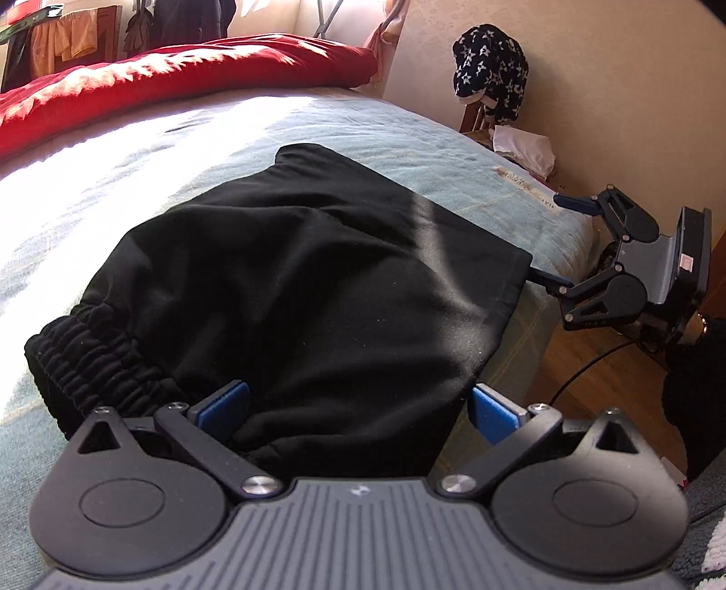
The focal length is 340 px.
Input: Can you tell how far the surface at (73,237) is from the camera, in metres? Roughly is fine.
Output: 0.22 metres
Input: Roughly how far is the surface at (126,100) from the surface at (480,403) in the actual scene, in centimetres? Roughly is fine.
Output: 76 centimetres
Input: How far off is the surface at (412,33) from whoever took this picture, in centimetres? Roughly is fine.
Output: 151 centimetres
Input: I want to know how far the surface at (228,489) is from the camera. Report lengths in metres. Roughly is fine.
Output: 0.06 metres
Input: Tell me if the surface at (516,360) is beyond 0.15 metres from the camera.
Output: yep
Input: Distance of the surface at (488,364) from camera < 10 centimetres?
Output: nope
